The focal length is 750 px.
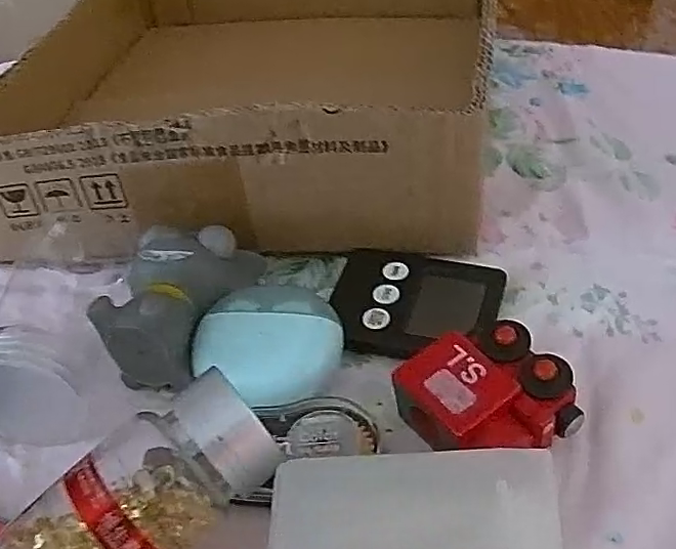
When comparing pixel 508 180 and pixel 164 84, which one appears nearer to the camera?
pixel 508 180

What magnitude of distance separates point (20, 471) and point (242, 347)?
10.4cm

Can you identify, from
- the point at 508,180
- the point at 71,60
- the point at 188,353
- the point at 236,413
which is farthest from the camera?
the point at 71,60

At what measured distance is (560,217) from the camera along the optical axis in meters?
0.35

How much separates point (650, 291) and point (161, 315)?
202mm

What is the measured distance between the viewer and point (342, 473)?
0.719 feet

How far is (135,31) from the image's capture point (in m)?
0.52

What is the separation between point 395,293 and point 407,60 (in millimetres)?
200

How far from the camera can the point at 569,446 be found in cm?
25.8

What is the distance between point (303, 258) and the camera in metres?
0.35

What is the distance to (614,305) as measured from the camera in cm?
30.5

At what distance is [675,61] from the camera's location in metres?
0.46

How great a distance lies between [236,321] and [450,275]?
0.09 metres

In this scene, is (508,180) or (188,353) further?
(508,180)

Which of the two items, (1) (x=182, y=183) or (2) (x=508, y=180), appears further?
(2) (x=508, y=180)

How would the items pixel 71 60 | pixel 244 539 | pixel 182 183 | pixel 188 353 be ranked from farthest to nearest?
pixel 71 60 → pixel 182 183 → pixel 188 353 → pixel 244 539

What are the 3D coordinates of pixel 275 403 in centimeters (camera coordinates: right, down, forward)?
(-2.3, 4.6, 27.4)

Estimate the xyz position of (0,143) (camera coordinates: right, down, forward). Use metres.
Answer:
(-0.151, -0.063, 0.316)

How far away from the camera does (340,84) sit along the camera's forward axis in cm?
43.9

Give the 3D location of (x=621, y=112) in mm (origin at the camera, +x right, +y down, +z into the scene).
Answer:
(160, -100, 419)

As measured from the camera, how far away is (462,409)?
24.4 centimetres

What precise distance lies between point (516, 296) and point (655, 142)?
0.15m

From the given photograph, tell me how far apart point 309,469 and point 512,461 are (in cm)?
6.1
